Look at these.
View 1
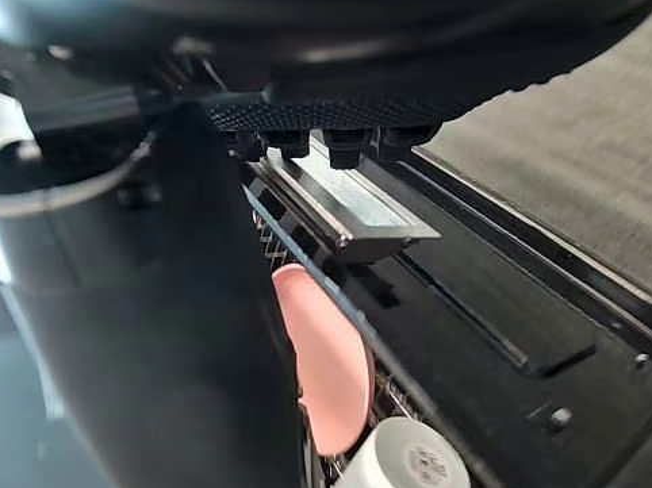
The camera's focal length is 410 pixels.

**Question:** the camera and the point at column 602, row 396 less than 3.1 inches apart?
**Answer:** no

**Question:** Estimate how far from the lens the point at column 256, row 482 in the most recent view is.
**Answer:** 2.5 inches

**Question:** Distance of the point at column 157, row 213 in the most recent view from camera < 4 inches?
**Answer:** yes

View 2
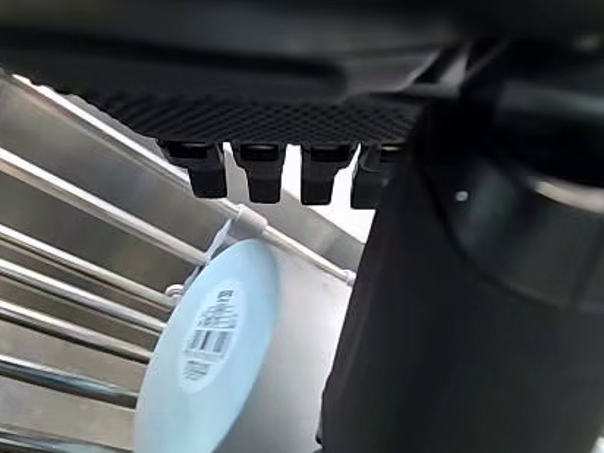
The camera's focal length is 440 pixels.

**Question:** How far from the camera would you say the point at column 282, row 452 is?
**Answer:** 4.3 inches

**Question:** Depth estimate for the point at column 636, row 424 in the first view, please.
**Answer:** 5.5 inches

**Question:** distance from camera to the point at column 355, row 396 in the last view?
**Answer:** 2.3 inches

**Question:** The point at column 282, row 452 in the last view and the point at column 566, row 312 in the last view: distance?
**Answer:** 3.5 inches

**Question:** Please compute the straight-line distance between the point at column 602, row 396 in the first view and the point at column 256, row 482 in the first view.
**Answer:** 5.7 inches

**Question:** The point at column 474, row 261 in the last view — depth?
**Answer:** 1.8 inches

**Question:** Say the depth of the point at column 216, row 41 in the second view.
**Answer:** 1.8 inches

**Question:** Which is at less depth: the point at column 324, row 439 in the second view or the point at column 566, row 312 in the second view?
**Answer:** the point at column 566, row 312 in the second view

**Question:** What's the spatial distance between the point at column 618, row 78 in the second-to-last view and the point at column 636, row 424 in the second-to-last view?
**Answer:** 24.4 inches

